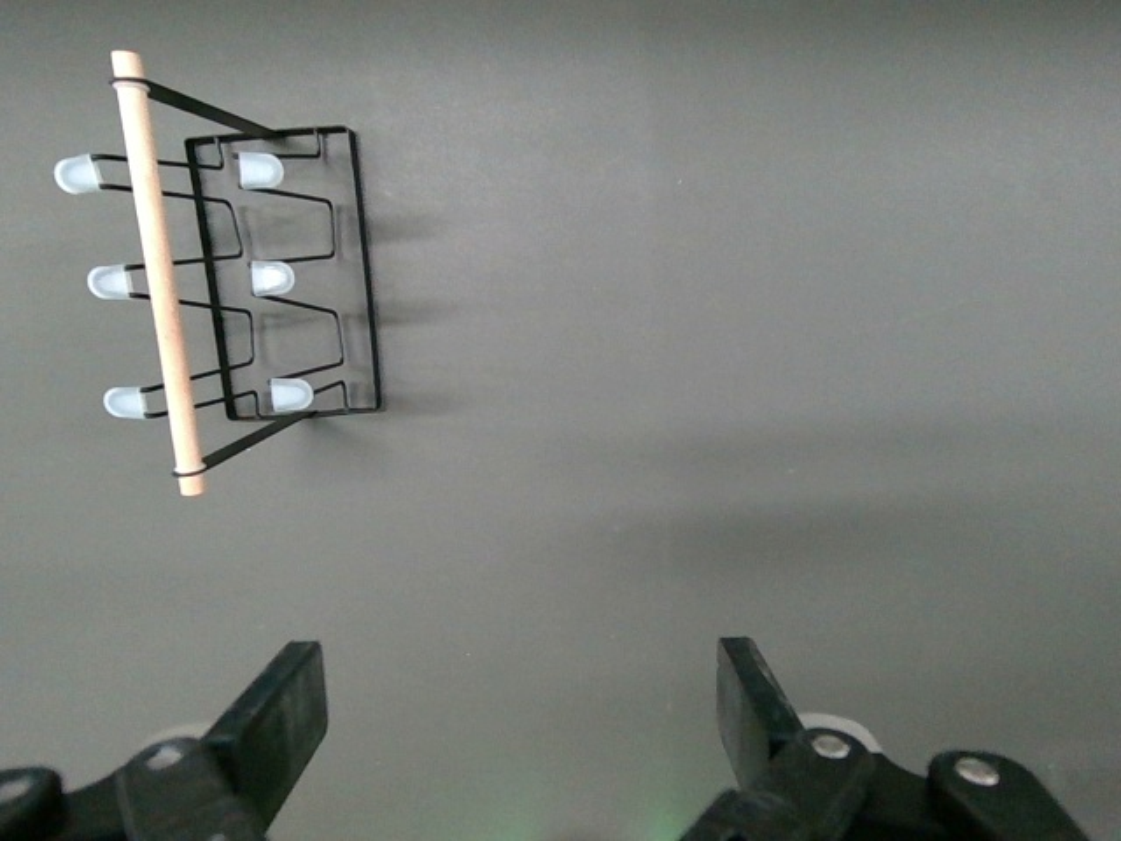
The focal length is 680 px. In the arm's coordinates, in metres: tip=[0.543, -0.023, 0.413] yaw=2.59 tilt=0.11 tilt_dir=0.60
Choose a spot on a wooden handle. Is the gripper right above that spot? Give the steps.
Wooden handle: at (126, 62)
Going straight down, the gripper lands at: (576, 408)
Gap right in the picture ≈ -0.231 m
Gap up in the picture ≈ 0.222 m
Picture right, in the arm's axes = (cos(yaw), sin(yaw)) = (cos(2.59), sin(2.59)) = (-0.852, 0.524)
Picture up, in the arm's axes = (-sin(yaw), cos(yaw)) = (-0.524, -0.852)
Move = gap right × picture right + gap up × picture up = -0.231 × (-0.852, 0.524) + 0.222 × (-0.524, -0.852) = (0.080, -0.310) m
Goal = tip + move = (0.543, -0.023) + (0.080, -0.310) = (0.623, -0.333) m
Length of the move = √(0.080² + (-0.310)²) = 0.320 m
Lined up (within 0.02 m)? 0.320 ≥ 0.02, so no
